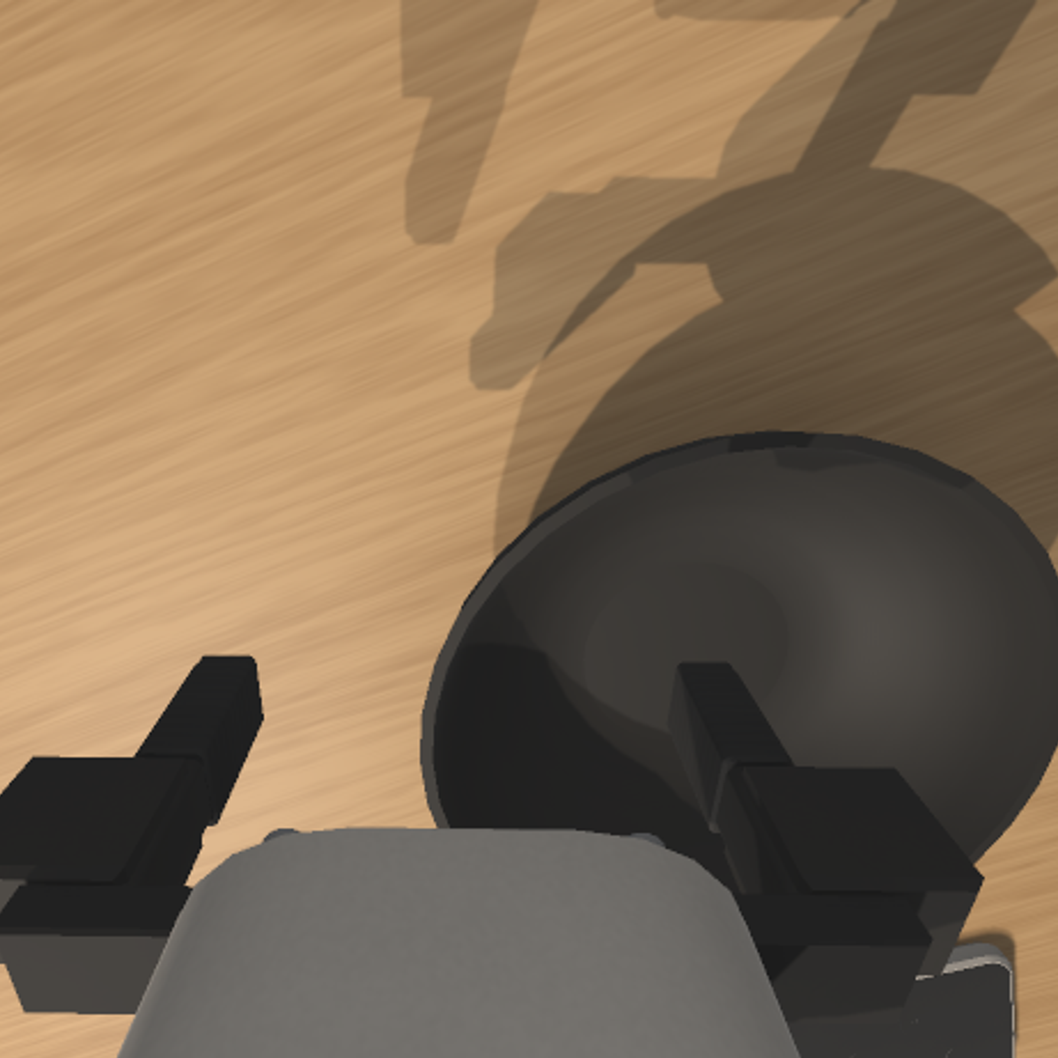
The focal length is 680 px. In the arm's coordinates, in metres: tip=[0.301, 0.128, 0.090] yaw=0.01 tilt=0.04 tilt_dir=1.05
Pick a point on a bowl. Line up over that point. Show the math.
Bowl: pixel (774, 588)
Spot straight below the gripper: (464, 616)
Error right in the image ≈ 0.087 m
Error up in the image ≈ -0.013 m (as if seen from straight overhead; perspective puts the point's pixel above the landing spot)
Image right, in the arm's axes = (cos(yaw), sin(yaw)) = (cos(0.01), sin(0.01)) = (1.000, 0.010)
Image up, in the arm's axes = (-sin(yaw), cos(yaw)) = (-0.010, 1.000)
Move = error right * image right + error up * image up = 0.087 * (1.000, 0.010) + (-0.013) * (-0.010, 1.000) = (0.087, -0.012) m
Target = tip + move = (0.301, 0.128) + (0.087, -0.012) = (0.388, 0.116) m
Distance to move = sqrt(0.087^2 + (-0.012)^2) = 0.088 m
Lined up before moving (within 0.02 m)? 0.088 >= 0.02, so no
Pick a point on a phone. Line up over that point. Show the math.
Phone: pixel (928, 1038)
Spot straight below the gripper: (464, 616)
Error right in the image ≈ 0.180 m
Error up in the image ≈ -0.200 m
Image right, in the arm's axes = (cos(yaw), sin(yaw)) = (cos(0.01), sin(0.01)) = (1.000, 0.010)
Image up, in the arm's axes = (-sin(yaw), cos(yaw)) = (-0.010, 1.000)
Move = error right * image right + error up * image up = 0.180 * (1.000, 0.010) + (-0.200) * (-0.010, 1.000) = (0.182, -0.198) m
Target = tip + move = (0.301, 0.128) + (0.182, -0.198) = (0.483, -0.070) m
Distance to move = sqrt(0.182^2 + (-0.198)^2) = 0.269 m
Lined up before moving (within 0.02 m)? 0.269 >= 0.02, so no
